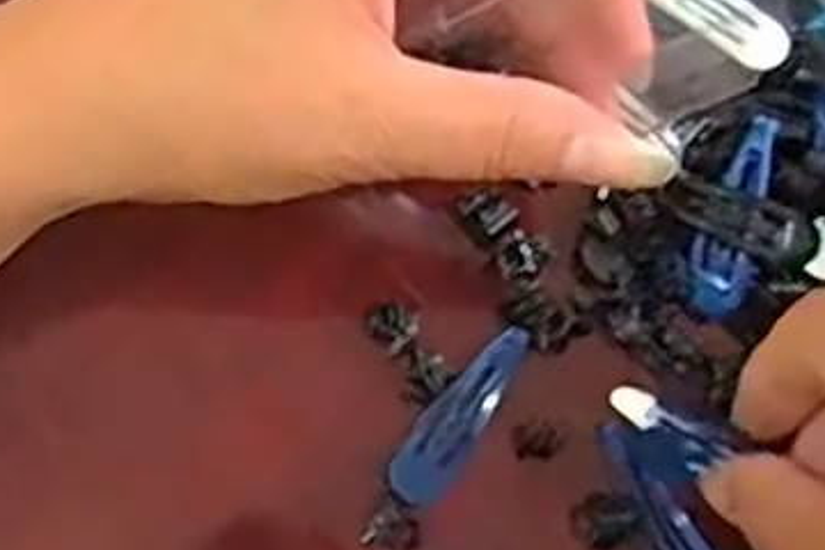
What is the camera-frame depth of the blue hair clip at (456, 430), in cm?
31.9
